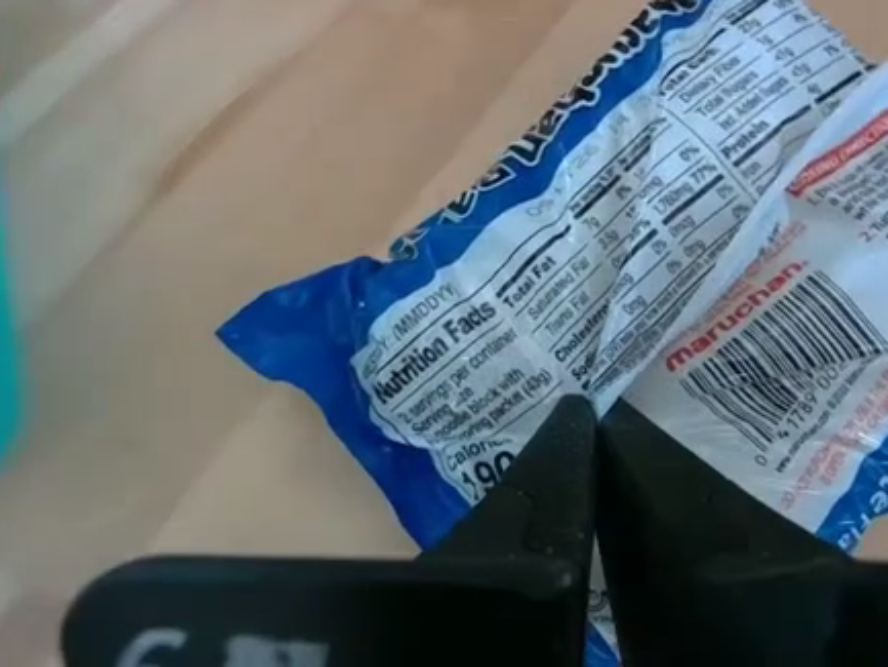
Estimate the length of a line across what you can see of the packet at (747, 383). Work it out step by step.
True span: about 9.3 cm
Edge pixels: (542, 117), (862, 531)
Apparent span = sqrt((862 - 542)^2 + (531 - 117)^2) = 523 px
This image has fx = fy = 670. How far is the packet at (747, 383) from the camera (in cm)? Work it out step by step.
Distance = focal length * true span / apparent span = 670 * 9.3 / 523 = 11.9 cm
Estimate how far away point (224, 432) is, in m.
0.128
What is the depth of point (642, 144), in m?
0.122
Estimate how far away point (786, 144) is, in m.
0.120
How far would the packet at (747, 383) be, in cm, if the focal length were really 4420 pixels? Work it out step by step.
Distance = focal length * true span / apparent span = 4420 * 9.3 / 523 = 78.6 cm
